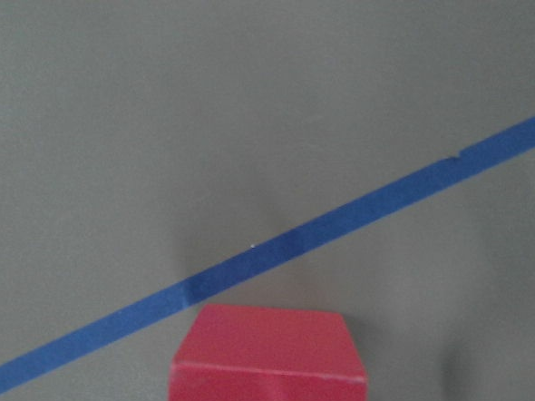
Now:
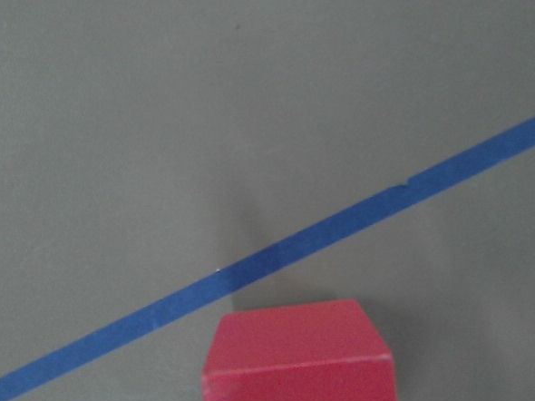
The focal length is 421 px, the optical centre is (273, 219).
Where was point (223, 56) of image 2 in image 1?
[260, 11]
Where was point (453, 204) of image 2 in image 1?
[509, 180]
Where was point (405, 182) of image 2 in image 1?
[457, 155]
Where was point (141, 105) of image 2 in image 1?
[168, 65]
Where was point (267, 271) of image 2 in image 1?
[302, 250]
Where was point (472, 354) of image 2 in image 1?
[522, 343]
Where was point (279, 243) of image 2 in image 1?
[317, 220]
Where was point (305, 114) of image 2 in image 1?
[348, 77]
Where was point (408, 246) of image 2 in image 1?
[457, 225]
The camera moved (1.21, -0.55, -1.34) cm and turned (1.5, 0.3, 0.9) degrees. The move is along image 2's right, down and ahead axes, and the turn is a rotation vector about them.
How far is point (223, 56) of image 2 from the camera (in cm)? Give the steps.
In image 1: (260, 11)
Lens distortion: small
Without the rotation = (260, 11) rotated by (-1.5, -0.3, -0.9) degrees = (255, 25)
Disparity in x = 255 - 223 = 32 px
Pixels from centre = 255 - 273 = -18 px
Depth = (focal length * move right - pixels from centre * move ahead) / disparity = (421 * 1.21 - (-18) * (-1.34)) / 32 = (509.41 - 24.12) / 32 = 485.29 / 32 = 15.2 cm
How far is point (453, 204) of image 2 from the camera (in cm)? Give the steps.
In image 1: (509, 180)
Lens distortion: small
Without the rotation = (509, 180) rotated by (-1.5, -0.3, -0.9) degrees = (505, 188)
Disparity in x = 505 - 453 = 52 px
Pixels from centre = 505 - 273 = 232 px
Depth = (focal length * move right - pixels from centre * move ahead) / disparity = (421 * 1.21 - 232 * (-1.34)) / 52 = (509.41 - (-310.88)) / 52 = 820.29 / 52 = 15.8 cm
